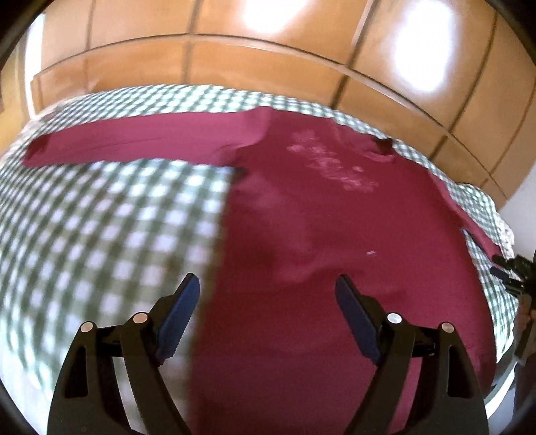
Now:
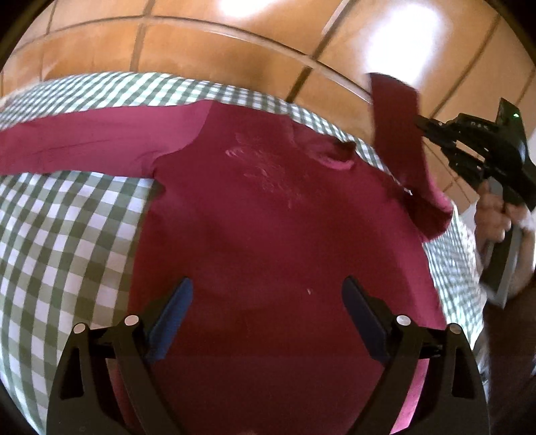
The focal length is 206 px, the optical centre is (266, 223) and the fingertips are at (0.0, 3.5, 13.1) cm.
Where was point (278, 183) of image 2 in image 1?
[336, 172]
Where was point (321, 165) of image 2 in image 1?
[367, 159]
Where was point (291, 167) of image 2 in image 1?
[343, 160]
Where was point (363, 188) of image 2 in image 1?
[405, 178]
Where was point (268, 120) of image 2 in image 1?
[318, 124]
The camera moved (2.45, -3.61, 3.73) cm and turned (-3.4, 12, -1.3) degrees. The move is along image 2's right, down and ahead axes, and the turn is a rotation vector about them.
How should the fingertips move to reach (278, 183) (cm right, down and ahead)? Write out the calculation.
Match in image 1: (336, 172)
Lens distortion: too large to triangulate
Estimated depth ~ 22.3 cm
Right of the camera = (x - centre x) * depth / focal length = (278 - 266) * 22.3 / 206 = 1.3 cm
Down from the camera = (y - centre y) * depth / focal length = (183 - 223) * 22.3 / 206 = -4.3 cm
Offset = (right, down, depth) - fingertips = (1.3, -4.3, 22.3) - (0.0, 3.5, 13.1) = (1.3, -7.8, 9.2) cm
Would the fingertips close on that exact spot? no
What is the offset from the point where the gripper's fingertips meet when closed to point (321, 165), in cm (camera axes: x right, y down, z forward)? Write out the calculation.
Match in image 1: (367, 159)
Lens distortion: too large to triangulate
Estimated depth ~ 28.4 cm
Right of the camera ~ 8.0 cm
Down from the camera ~ -8.4 cm
Offset = (right, down, depth) - fingertips = (8.0, -8.4, 28.4) - (0.0, 3.5, 13.1) = (8.0, -11.9, 15.3) cm
Would the fingertips close on that exact spot? no
